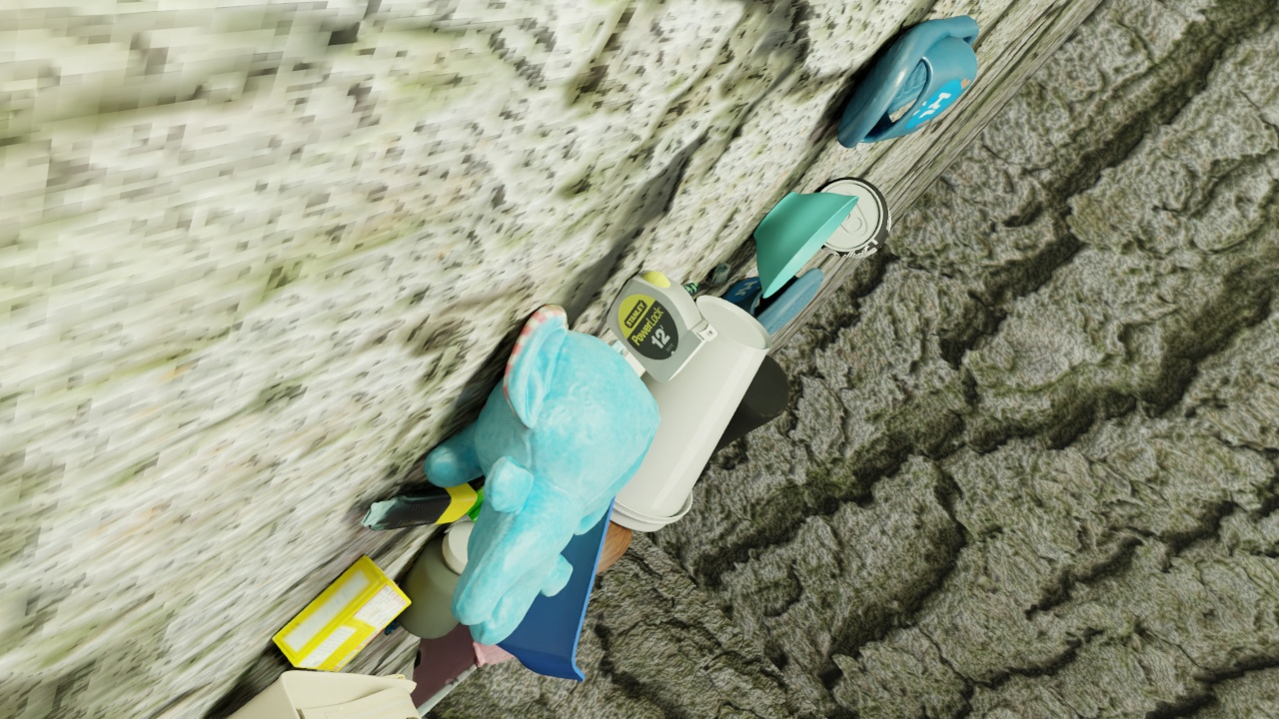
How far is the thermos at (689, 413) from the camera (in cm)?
89.3
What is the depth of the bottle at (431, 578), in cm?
74.2
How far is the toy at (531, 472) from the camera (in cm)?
51.9
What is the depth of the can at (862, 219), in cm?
96.9
